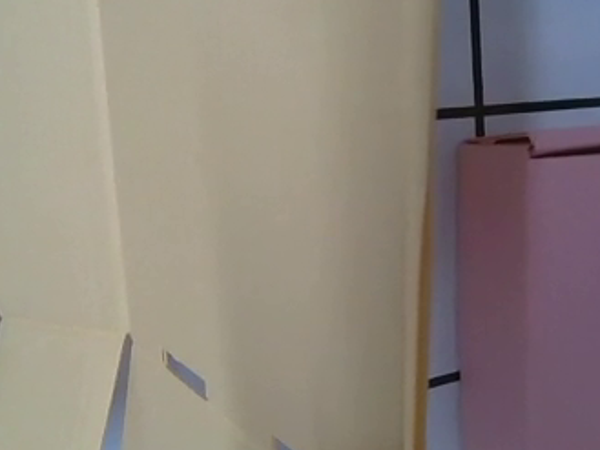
The point at x=181, y=270 is at a depth of 15.2 cm.
The point at x=553, y=438 is at a depth of 23.8 cm.
In this image, the depth of the point at x=113, y=195 is roughly 17.6 cm.
The range from the camera to the point at x=103, y=97 is 17.4 cm.
The distance from the camera to the point at x=234, y=190 comes out to 12.8 cm.
The Euclidean distance from the point at x=181, y=270 to the point at x=130, y=93 measures 4.0 cm.
In camera coordinates, the point at x=130, y=93 has a depth of 16.1 cm.
